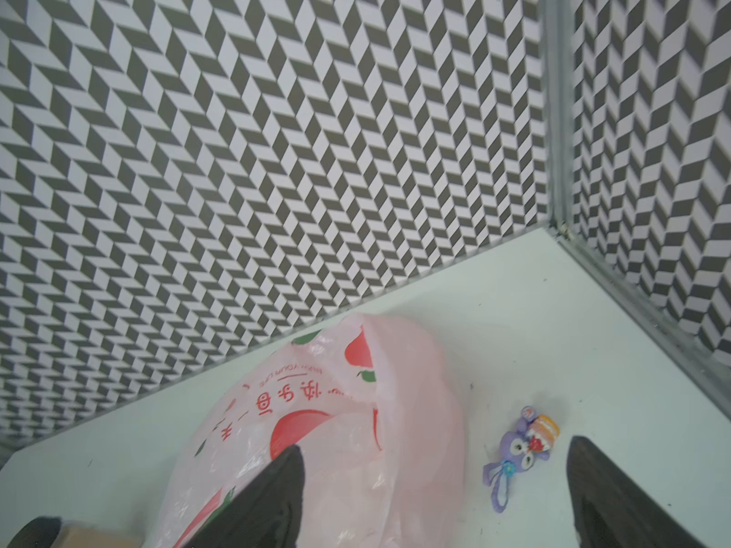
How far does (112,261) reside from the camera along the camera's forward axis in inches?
19.97

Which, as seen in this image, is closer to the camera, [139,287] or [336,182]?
[336,182]

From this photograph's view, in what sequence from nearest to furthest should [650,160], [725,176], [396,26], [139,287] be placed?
[725,176], [650,160], [396,26], [139,287]

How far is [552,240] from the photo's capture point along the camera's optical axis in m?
0.453

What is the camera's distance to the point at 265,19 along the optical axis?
36.6 cm

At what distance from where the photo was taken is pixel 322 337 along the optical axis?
32.4 centimetres

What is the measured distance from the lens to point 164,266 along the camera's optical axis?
51.9cm

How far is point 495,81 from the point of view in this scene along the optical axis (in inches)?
15.76

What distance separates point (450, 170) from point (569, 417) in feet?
1.150

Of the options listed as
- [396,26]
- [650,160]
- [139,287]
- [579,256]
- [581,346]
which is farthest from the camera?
[139,287]

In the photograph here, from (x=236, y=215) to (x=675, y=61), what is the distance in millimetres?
520

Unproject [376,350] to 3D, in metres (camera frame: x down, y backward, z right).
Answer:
(0.064, -0.270, 0.012)

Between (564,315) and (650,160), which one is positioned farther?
(564,315)

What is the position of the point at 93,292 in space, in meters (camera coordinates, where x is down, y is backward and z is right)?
(0.028, -0.531, -0.393)

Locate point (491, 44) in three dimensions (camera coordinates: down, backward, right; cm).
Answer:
(-27.5, -37.8, 16.3)

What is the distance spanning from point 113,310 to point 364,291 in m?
0.390

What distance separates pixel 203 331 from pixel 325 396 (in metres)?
0.407

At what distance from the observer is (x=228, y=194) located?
47.0 cm

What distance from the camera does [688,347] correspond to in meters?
0.289

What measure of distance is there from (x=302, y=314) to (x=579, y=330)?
455mm

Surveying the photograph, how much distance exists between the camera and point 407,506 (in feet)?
0.670

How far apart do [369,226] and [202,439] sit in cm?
33.8
